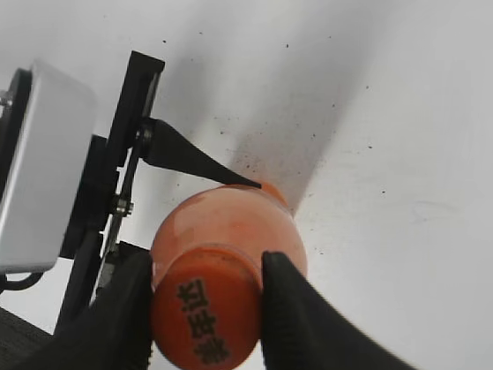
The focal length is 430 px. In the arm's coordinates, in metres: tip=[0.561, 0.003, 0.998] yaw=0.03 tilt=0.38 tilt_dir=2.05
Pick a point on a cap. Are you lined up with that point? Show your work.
Cap: at (203, 318)
Going straight down, the gripper lands at: (208, 286)
Error right in the picture ≈ 0.001 m
Error up in the picture ≈ -0.004 m
Picture right, in the arm's axes = (cos(yaw), sin(yaw)) = (cos(0.03), sin(0.03)) = (1.000, 0.030)
Picture up, in the arm's axes = (-sin(yaw), cos(yaw)) = (-0.030, 1.000)
Move = error right × picture right + error up × picture up = 0.001 × (1.000, 0.030) + (-0.004) × (-0.030, 1.000) = (0.001, -0.004) m
Target = tip + move = (0.561, 0.003) + (0.001, -0.004) = (0.562, -0.001) m
Length of the move = √(0.001² + (-0.004)²) = 0.004 m
Lined up (within 0.02 m)? 0.004 < 0.02, so yes
